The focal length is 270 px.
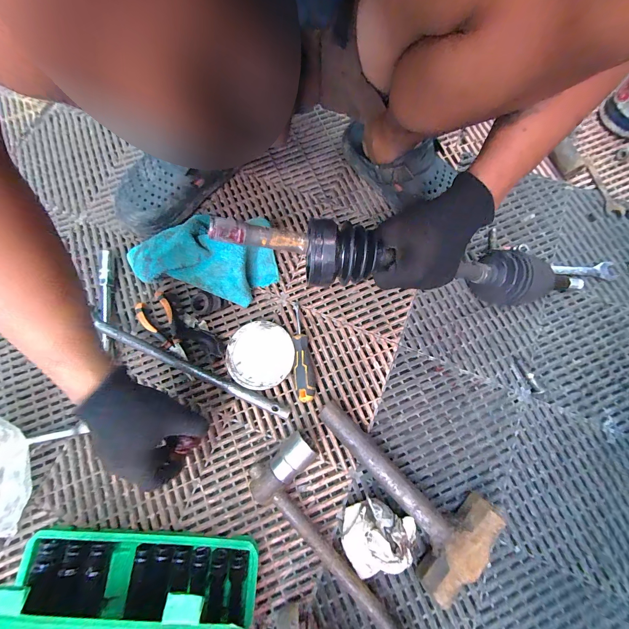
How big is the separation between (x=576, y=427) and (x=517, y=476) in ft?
0.379

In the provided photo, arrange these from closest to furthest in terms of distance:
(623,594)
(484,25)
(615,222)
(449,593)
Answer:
(484,25) → (449,593) → (623,594) → (615,222)

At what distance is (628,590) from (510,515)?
0.537 ft

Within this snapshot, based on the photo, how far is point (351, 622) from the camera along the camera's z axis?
348 millimetres

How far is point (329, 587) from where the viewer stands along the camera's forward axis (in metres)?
0.357

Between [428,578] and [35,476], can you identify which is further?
[35,476]

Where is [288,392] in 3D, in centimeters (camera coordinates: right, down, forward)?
(-3.9, 11.8, 41.6)

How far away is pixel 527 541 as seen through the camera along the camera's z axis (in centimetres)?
36.8

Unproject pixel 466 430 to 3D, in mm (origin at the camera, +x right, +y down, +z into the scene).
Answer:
(225, 172, 404)

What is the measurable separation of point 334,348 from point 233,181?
368mm

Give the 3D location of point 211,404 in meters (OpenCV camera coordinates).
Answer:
(-0.155, 0.136, 0.413)

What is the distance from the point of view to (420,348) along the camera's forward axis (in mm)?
432

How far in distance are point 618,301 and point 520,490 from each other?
0.344 metres

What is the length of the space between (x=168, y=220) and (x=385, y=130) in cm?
36.7

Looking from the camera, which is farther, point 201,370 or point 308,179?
point 308,179

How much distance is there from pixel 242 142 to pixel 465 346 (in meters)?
0.411

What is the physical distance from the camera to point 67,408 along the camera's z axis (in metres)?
0.410

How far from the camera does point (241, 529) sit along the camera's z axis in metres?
0.374

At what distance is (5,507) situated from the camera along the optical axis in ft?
1.169

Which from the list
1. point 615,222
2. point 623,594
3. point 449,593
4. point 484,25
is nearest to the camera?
point 484,25

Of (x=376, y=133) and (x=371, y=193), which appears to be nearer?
(x=376, y=133)

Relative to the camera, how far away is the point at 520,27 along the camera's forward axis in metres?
0.136

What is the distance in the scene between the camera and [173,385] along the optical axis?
421mm
